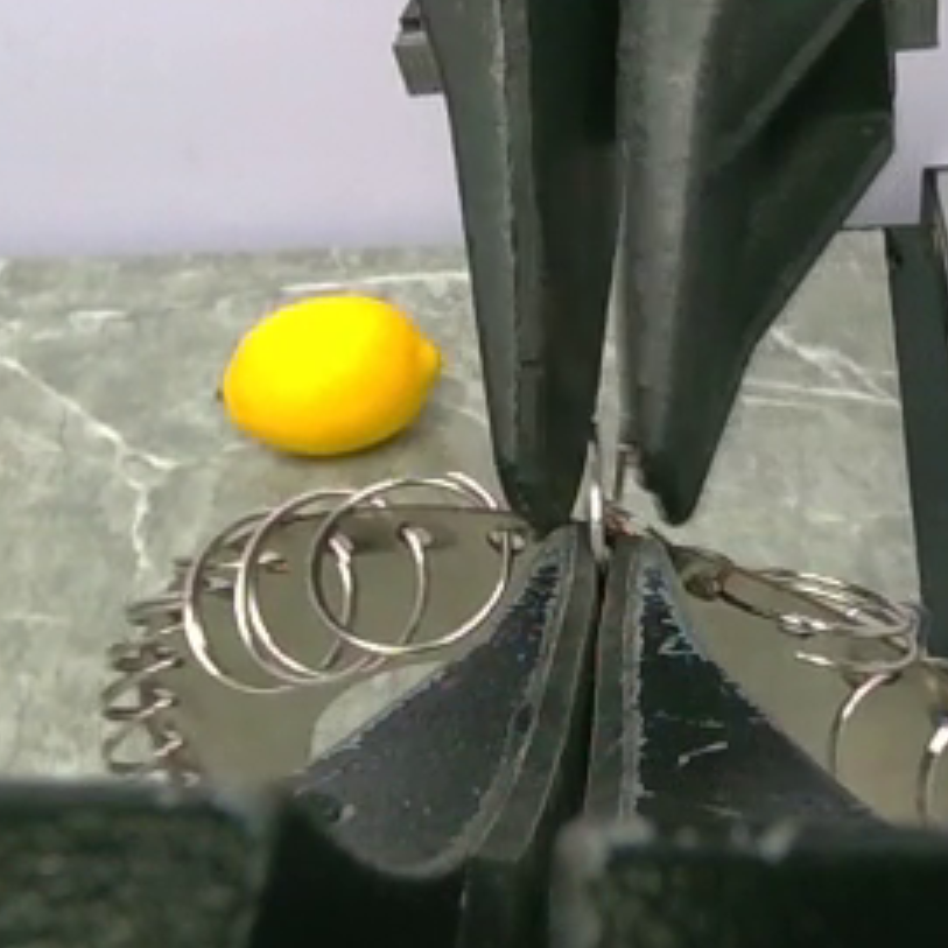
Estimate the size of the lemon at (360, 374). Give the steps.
Actual size ≈ 8.7 cm
Edge pixels: (225, 374), (435, 374)
Apparent size = 435 − 225 = 210 px
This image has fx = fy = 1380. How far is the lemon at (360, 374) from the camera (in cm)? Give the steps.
Depth = focal length × actual size ÷ apparent size = 1380 × 8.7 ÷ 210 = 57.2 cm
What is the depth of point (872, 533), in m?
0.530
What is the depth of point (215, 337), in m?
0.677
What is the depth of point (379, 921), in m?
0.042
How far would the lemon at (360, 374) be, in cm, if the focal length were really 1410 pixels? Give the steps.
Depth = focal length × actual size ÷ apparent size = 1410 × 8.7 ÷ 210 = 58.4 cm
